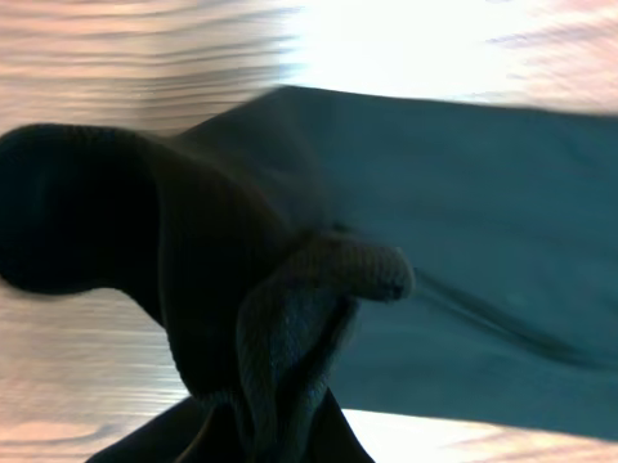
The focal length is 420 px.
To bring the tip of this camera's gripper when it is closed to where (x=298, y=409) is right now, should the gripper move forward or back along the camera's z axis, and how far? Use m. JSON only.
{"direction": "back", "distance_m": 0.025}

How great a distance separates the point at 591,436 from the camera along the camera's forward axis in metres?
0.278

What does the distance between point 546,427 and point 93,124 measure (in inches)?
12.78

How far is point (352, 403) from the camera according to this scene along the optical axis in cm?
25.9

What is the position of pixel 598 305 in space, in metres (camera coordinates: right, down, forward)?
(0.168, 0.043, 0.253)

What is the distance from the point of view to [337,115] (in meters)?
0.215

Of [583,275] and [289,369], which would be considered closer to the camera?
[289,369]

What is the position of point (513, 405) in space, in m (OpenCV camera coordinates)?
(0.127, 0.109, 0.269)

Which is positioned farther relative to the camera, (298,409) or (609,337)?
(609,337)

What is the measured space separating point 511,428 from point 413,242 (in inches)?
5.73

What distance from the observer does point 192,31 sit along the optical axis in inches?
7.79

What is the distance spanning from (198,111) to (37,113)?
0.265 feet

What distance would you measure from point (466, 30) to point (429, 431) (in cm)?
23.5

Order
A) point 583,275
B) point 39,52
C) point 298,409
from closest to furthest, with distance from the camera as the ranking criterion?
point 298,409, point 39,52, point 583,275

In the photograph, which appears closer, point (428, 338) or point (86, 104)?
point (86, 104)

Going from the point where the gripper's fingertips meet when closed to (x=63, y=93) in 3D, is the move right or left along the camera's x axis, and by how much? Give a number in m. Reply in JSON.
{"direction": "left", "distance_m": 0.114}

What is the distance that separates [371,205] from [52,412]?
228mm

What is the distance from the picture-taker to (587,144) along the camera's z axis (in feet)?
0.757

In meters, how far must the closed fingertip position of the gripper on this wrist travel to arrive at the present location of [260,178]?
0.136

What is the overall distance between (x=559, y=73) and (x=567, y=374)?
0.176 m

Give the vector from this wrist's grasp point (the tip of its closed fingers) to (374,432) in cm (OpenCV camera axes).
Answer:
(4.8, 9.4, 17.2)

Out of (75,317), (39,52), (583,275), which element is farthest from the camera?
(583,275)

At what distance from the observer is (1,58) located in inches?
7.54

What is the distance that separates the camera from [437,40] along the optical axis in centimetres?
21.0

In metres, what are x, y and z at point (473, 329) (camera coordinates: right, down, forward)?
(0.096, 0.058, 0.251)

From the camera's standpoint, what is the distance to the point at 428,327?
0.248 m

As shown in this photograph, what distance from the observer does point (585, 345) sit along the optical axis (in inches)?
10.17
